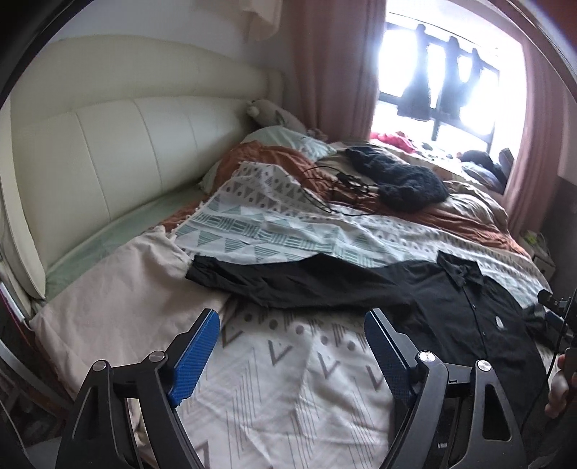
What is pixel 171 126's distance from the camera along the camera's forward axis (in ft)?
2.09

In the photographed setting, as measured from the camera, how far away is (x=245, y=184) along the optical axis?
2.426 ft

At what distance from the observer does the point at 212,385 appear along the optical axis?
0.814 ft

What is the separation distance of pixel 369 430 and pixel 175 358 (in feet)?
0.92

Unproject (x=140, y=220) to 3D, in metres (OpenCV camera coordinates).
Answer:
(-0.482, -0.097, 0.598)

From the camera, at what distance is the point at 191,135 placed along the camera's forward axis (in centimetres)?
73.8

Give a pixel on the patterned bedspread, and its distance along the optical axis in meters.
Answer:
(295, 364), 0.288 meters

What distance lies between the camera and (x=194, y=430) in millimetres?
184

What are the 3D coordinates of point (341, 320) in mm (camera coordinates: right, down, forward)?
(90, 120, 365)

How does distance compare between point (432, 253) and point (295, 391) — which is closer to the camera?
point (295, 391)

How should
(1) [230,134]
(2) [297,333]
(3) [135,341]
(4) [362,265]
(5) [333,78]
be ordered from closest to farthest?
(3) [135,341] < (2) [297,333] < (4) [362,265] < (1) [230,134] < (5) [333,78]

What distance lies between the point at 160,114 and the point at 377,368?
0.94 metres

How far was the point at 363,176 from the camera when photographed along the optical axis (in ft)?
3.36

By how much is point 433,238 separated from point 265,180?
637 millimetres

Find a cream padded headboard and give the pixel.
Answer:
(108, 151)

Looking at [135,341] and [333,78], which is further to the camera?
[333,78]

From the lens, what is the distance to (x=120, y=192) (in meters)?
0.52

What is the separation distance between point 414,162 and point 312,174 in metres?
1.02

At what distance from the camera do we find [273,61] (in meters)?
1.22
